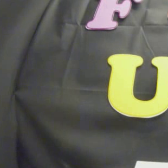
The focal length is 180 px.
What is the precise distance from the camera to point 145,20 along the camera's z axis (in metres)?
0.89

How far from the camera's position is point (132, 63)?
33.18 inches

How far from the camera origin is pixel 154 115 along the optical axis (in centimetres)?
73.7

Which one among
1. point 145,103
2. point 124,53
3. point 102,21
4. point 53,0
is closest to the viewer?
point 145,103

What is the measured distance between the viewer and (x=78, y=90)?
2.915 ft

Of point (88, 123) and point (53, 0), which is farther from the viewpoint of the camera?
point (53, 0)

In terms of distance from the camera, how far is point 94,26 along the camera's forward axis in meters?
0.98

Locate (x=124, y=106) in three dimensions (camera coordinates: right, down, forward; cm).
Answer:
(19.2, 11.7, 79.4)

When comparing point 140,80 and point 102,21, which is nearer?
point 140,80

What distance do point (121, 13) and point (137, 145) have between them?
0.83 metres

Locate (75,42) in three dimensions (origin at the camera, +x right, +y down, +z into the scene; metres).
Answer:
(-0.066, -0.264, 0.982)

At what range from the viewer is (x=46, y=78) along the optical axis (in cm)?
95.2

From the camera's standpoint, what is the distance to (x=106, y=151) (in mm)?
770

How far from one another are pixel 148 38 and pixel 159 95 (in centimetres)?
36.2

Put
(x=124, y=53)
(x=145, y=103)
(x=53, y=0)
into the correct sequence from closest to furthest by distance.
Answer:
(x=145, y=103)
(x=124, y=53)
(x=53, y=0)

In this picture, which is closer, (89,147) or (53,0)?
(89,147)

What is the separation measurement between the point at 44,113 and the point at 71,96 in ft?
0.61

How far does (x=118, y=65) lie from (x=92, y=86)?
17.3 centimetres

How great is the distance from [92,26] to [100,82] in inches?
15.14

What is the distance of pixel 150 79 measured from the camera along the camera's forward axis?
0.80 meters

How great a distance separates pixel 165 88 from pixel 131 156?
16.03 inches

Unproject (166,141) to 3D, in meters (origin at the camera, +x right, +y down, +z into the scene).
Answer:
(0.370, 0.311, 0.700)

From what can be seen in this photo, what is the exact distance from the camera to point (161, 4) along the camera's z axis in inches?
34.72
